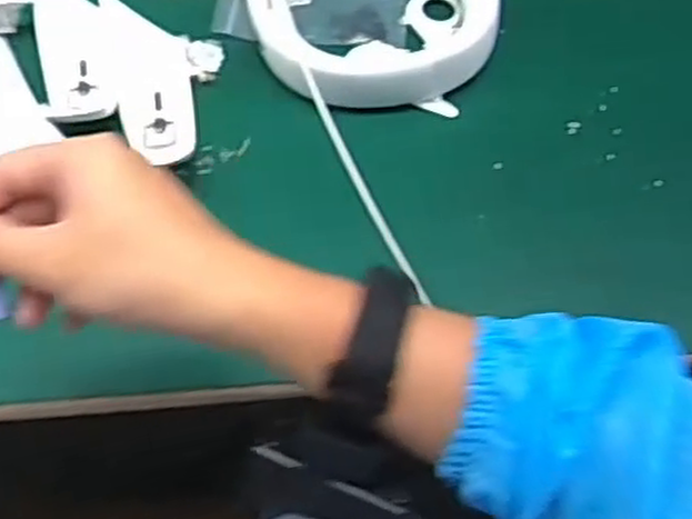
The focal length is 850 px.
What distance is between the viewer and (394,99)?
2.037 feet

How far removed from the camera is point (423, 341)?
342 millimetres

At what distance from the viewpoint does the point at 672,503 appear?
0.305 meters

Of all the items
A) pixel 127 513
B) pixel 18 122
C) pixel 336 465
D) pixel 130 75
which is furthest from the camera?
pixel 127 513

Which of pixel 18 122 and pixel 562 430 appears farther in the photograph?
pixel 18 122

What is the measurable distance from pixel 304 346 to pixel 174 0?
0.439 metres

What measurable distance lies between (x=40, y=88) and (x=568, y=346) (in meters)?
0.459

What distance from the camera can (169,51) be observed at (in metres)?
0.643

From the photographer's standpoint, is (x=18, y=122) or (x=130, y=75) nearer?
(x=18, y=122)

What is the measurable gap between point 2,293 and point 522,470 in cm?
23.2

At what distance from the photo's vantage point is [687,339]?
0.901 metres

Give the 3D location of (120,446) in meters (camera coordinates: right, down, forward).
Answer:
(-0.215, 0.179, 0.857)

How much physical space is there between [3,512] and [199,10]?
20.78 inches

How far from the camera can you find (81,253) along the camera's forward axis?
0.349 m

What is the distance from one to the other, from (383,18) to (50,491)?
558 millimetres

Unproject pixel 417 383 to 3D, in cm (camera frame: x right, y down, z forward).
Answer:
(2.9, 4.9, 33.7)

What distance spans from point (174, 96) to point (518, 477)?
1.341 ft

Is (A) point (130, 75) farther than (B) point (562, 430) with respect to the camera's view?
Yes

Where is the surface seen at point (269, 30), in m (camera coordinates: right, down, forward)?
(-0.055, -0.168, 0.621)

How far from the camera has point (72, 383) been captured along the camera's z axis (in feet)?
1.692

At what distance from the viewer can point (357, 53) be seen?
641 millimetres

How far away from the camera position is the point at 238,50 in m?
0.656

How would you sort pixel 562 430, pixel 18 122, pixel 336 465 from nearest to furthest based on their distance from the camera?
pixel 562 430 < pixel 336 465 < pixel 18 122
